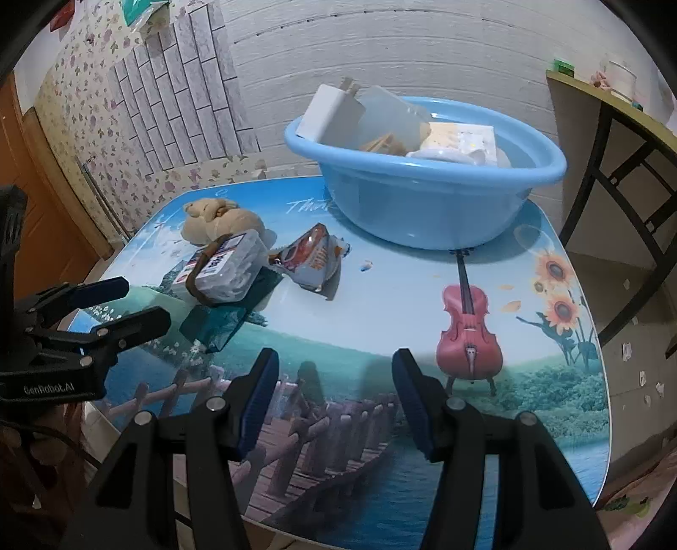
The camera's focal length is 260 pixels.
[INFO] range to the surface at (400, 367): 10.3 cm.
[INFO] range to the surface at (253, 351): 16.5 cm.
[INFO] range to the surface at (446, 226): 16.3 cm.
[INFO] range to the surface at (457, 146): 15.7 cm.
